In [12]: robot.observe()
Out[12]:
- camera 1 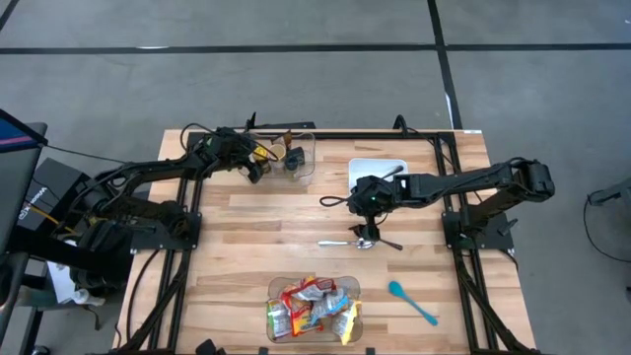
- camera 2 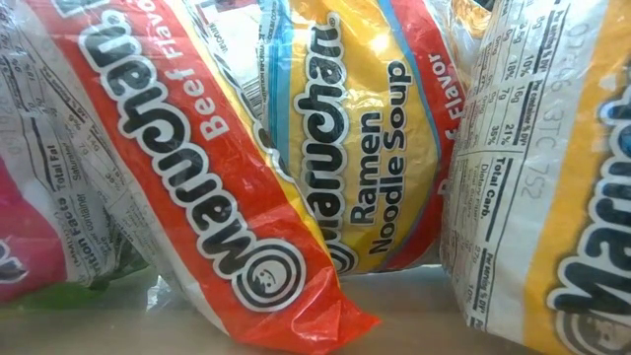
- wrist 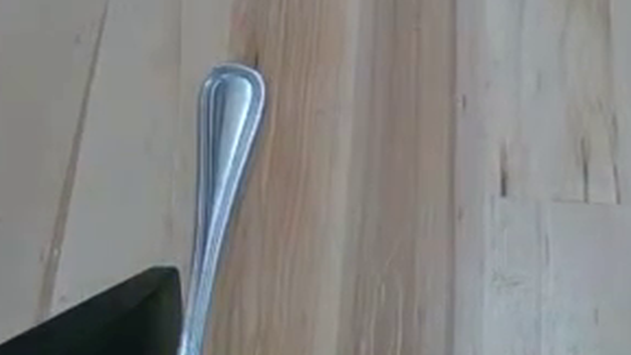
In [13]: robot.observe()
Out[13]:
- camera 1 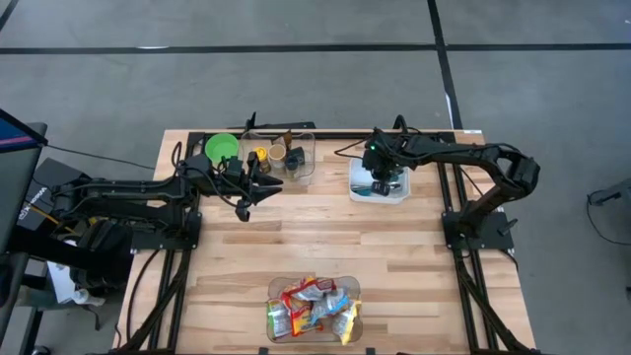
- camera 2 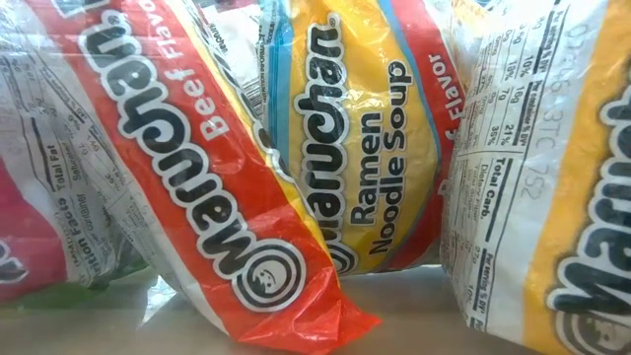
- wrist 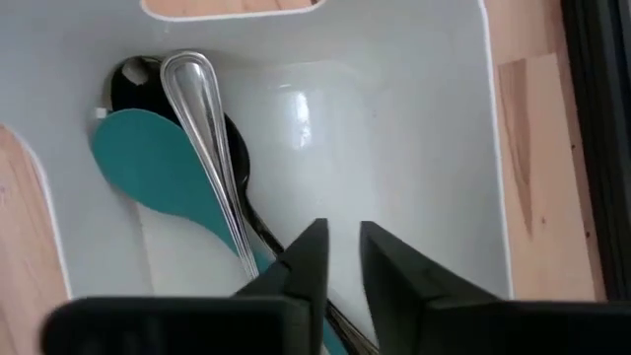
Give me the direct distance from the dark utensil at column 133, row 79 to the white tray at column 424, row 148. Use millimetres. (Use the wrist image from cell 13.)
150
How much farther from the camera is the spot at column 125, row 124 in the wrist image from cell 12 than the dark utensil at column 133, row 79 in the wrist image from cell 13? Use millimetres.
91
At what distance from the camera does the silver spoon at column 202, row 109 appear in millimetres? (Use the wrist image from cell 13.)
145
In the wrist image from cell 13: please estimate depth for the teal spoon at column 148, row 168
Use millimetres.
148
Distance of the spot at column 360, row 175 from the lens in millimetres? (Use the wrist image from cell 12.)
228
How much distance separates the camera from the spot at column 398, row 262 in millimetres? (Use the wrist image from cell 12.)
219
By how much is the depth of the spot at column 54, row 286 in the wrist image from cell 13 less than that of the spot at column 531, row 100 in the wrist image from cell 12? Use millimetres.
84
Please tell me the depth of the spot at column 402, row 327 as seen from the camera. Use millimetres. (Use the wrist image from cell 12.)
213
